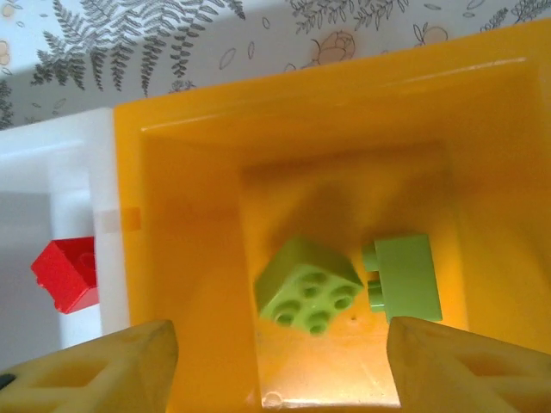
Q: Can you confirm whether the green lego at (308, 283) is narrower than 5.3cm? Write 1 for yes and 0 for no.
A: 1
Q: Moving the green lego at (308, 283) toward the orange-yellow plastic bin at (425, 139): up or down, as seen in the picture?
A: up
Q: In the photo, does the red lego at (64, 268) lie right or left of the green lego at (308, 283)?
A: left
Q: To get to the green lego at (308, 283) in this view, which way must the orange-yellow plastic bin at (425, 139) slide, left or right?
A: left
